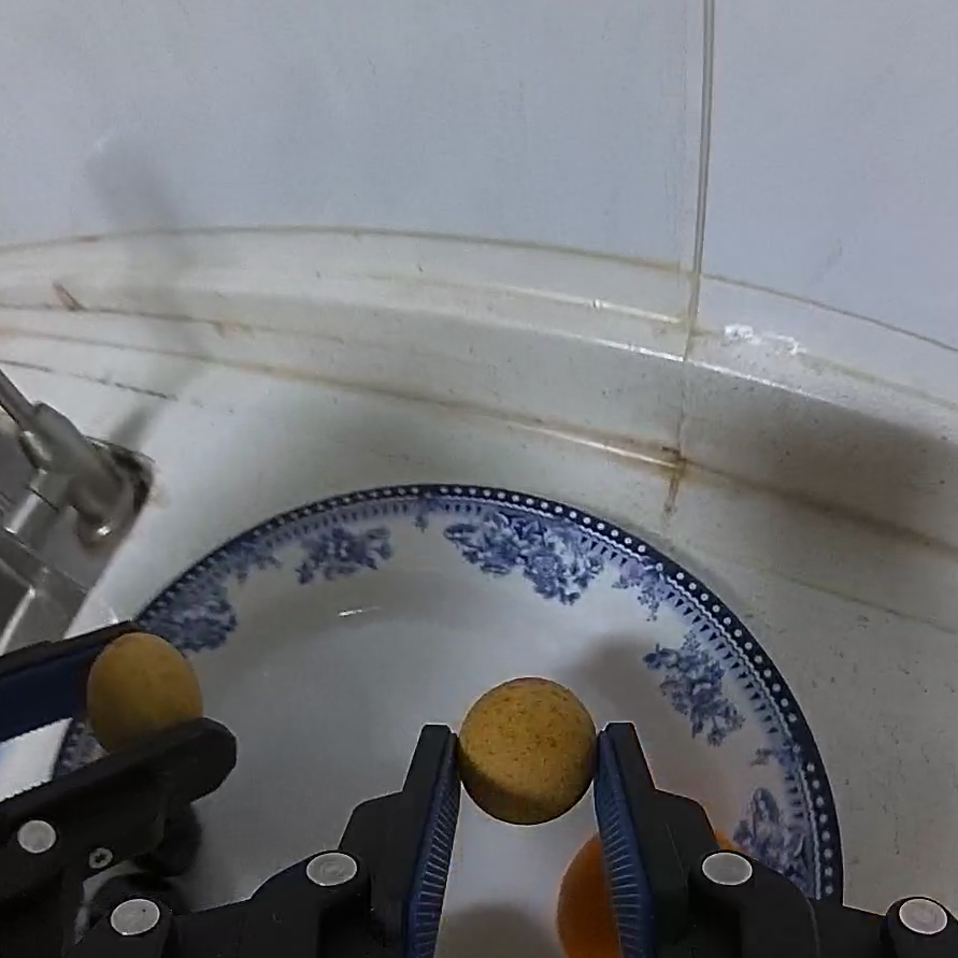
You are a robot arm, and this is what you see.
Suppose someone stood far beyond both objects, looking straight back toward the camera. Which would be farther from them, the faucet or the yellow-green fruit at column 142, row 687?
the yellow-green fruit

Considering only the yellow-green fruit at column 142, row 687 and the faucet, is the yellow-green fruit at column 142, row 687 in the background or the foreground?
the foreground

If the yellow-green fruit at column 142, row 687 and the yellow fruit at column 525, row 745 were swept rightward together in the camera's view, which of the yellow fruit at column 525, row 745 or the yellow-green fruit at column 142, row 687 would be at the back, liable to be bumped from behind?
the yellow-green fruit

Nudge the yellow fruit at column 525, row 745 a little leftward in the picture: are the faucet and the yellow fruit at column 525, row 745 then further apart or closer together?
closer together

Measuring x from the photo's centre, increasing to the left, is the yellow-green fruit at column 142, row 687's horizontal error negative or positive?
positive

